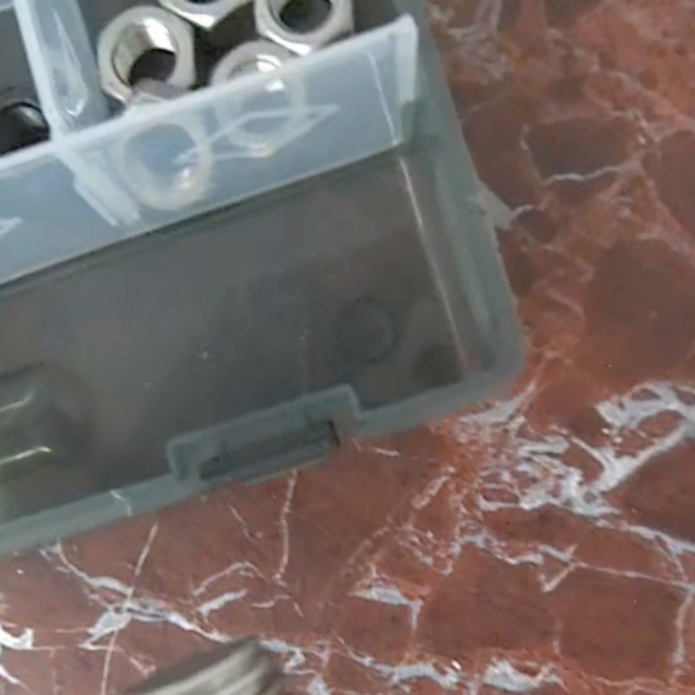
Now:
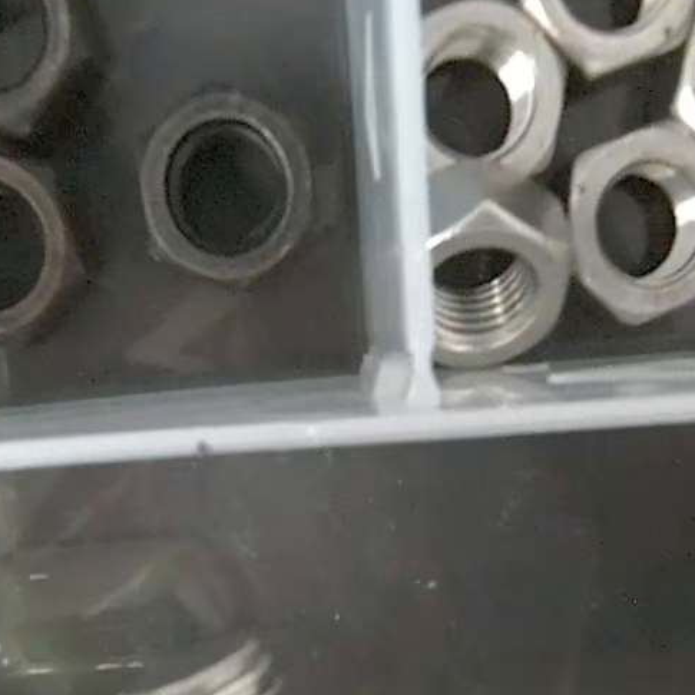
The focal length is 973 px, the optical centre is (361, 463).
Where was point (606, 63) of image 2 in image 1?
[212, 19]
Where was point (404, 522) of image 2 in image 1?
[177, 318]
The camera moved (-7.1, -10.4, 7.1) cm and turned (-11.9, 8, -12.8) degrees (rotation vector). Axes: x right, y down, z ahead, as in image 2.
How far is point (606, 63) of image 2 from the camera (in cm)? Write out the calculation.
Same point in image 1: (212, 19)
Lens distortion: small, but non-square pixels can throw off triangulation
Estimated depth: about 13.2 cm
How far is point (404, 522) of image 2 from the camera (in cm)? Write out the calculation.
Same point in image 1: (177, 318)
Lens distortion: small, but non-square pixels can throw off triangulation
Estimated depth: about 15.1 cm
